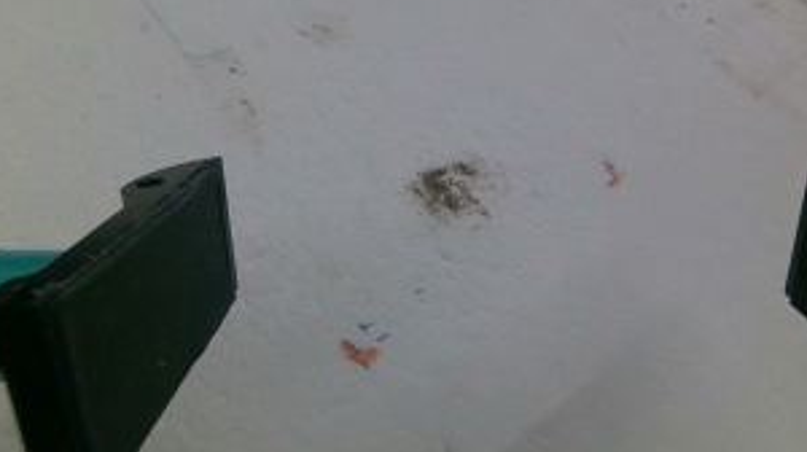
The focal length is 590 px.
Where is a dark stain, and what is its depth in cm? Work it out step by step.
Pixel: (442, 186)
Edge pixels: (413, 193), (474, 189)
Span in the image = √((474 − 413)² + (193 − 189)²) = 61 px
Real span ≈ 1.8 cm
Depth = focal length × real span ÷ span in the image = 590 × 1.8 ÷ 61 = 17.4 cm
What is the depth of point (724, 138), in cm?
21.5
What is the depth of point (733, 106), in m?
0.228
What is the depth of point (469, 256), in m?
0.158
